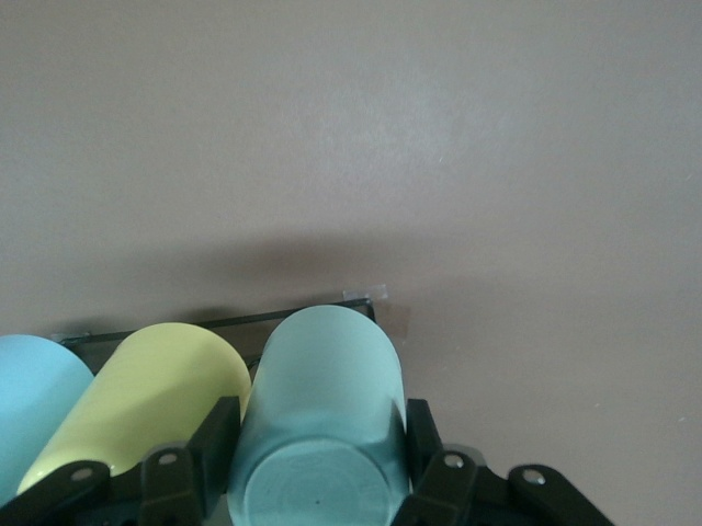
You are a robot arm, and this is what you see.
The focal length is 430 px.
Point x=659, y=381 has a depth from the camera of 31.8 centimeters.
Point x=536, y=158 has a depth from the camera of 28.7 centimeters.
Point x=649, y=157 has a depth from the camera of 28.9 centimeters.
Point x=489, y=270 has a depth from the camera of 29.9 centimeters.
Point x=263, y=473 has a depth from the camera of 12.5 centimeters.
